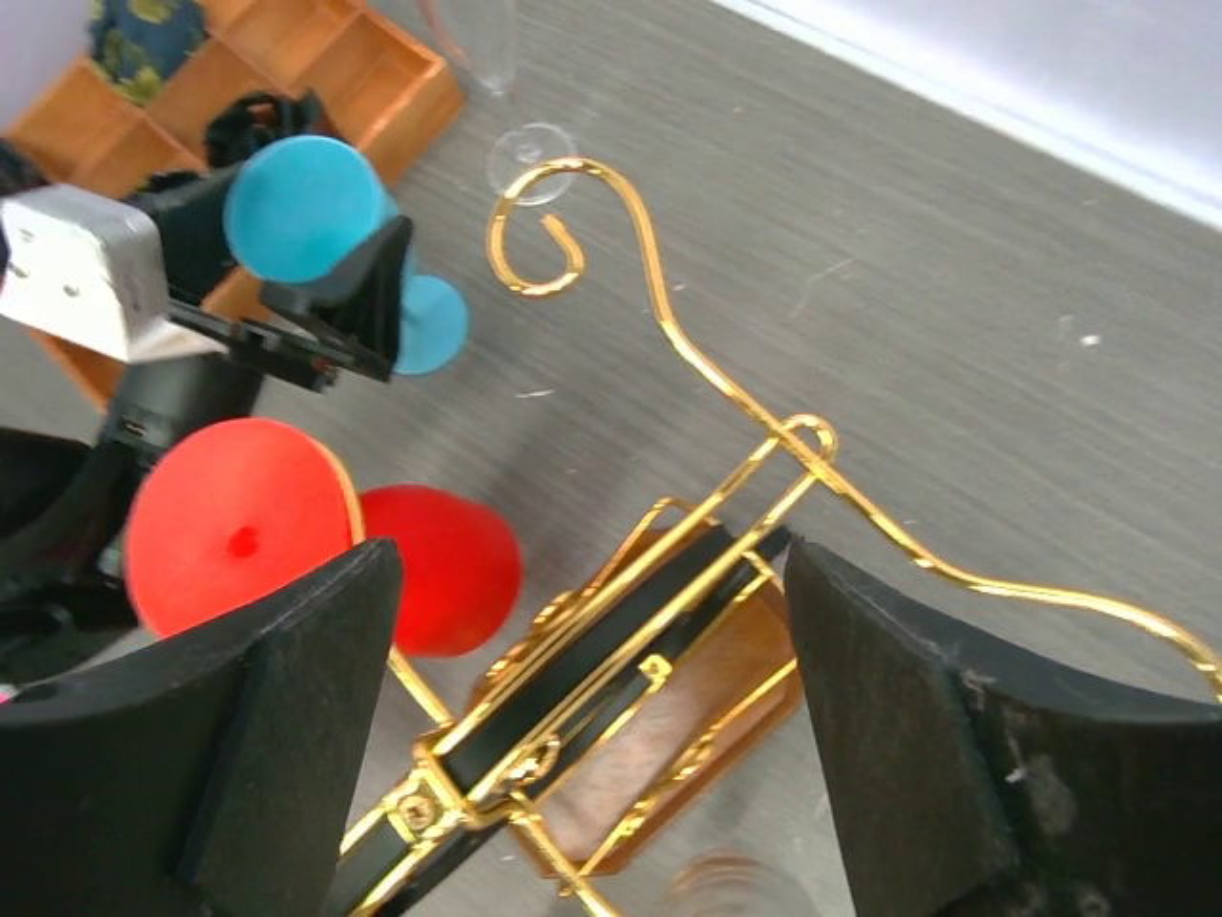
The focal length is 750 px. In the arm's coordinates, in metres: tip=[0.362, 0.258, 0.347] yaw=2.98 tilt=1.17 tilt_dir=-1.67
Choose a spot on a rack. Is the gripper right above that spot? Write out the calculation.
Rack: pixel (631, 650)
Where the gripper would land: (622, 592)
Gap right in the image ≈ 0.003 m
Gap up in the image ≈ -0.016 m
Image right, in the arm's axes = (cos(yaw), sin(yaw)) = (cos(2.98), sin(2.98)) = (-0.987, 0.161)
Image up, in the arm's axes = (-sin(yaw), cos(yaw)) = (-0.161, -0.987)
Move = gap right × image right + gap up × image up = 0.003 × (-0.987, 0.161) + (-0.016) × (-0.161, -0.987) = (0.000, 0.016) m
Goal = tip + move = (0.362, 0.258) + (0.000, 0.016) = (0.362, 0.274) m
Length of the move = √(0.000² + 0.016²) = 0.016 m
Lined up (within 0.02 m)? 0.016 < 0.02, so yes
